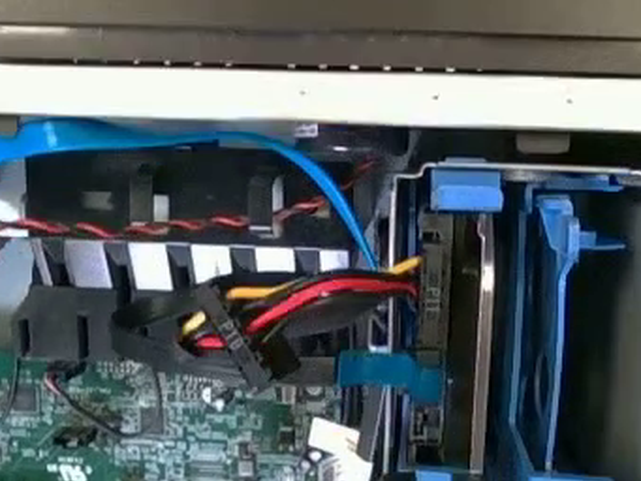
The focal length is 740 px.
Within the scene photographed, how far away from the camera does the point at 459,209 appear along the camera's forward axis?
0.173 meters

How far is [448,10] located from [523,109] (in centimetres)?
2.6

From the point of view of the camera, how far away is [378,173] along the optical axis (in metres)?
0.225

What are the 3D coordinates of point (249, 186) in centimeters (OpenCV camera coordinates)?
(-2.1, -1.6, 22.8)

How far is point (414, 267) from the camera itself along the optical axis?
173mm

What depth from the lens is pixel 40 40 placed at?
16.6cm

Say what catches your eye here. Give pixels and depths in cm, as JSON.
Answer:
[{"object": "disk", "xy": [463, 376], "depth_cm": 18.1}]

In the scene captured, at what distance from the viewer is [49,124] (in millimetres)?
175

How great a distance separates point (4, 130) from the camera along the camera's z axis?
0.178 metres

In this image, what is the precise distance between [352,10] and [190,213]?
0.098 metres

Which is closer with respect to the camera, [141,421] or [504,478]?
[504,478]

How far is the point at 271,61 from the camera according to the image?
16.1 cm

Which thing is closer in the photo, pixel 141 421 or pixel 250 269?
pixel 250 269

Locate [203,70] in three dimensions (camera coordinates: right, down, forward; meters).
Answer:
(-0.025, -0.036, 0.163)

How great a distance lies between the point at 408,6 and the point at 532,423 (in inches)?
5.07

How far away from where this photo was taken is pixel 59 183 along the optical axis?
0.242m

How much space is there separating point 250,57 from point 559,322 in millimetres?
105

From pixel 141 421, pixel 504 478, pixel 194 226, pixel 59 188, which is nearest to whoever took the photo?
pixel 504 478
